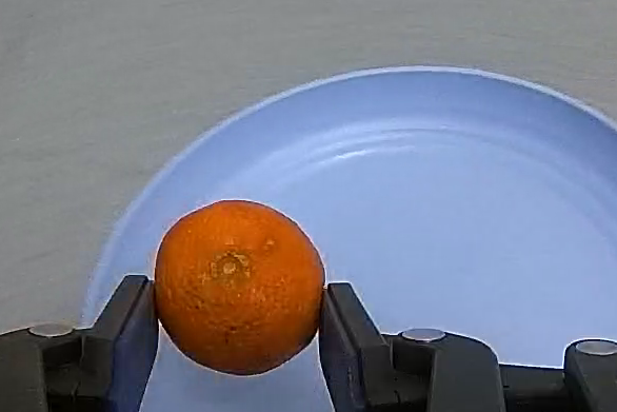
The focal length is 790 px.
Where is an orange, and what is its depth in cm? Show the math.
Pixel: (238, 287)
Edges: (240, 199), (240, 375)
Size in pixels = 375 - 199 = 176 px
Actual size ≈ 3.2 cm
Distance from the camera = focal length × actual size / size in pixels = 790 × 3.2 / 176 = 14.4 cm
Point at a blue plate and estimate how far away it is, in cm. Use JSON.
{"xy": [615, 145], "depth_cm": 24.7}
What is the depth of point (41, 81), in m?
0.365
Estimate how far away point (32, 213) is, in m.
0.308
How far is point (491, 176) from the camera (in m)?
0.269
